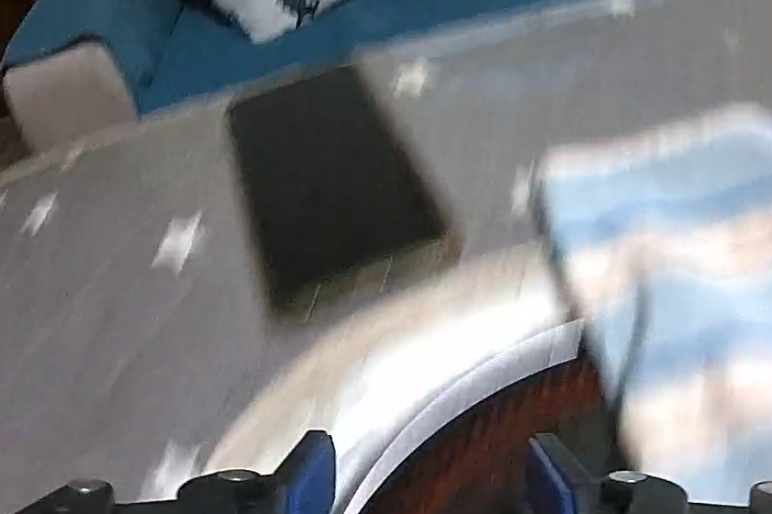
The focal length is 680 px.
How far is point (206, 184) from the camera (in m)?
0.32
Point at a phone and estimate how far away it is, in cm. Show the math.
Location: (343, 214)
Endpoints: (249, 217), (410, 157)
Apparent span = √((410 − 249)² + (217 − 157)²) = 172 px
Real span ≈ 7.3 cm
Depth = focal length × real span ÷ apparent span = 680 × 7.3 ÷ 172 = 28.9 cm
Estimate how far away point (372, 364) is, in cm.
23.3
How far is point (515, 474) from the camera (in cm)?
20.0
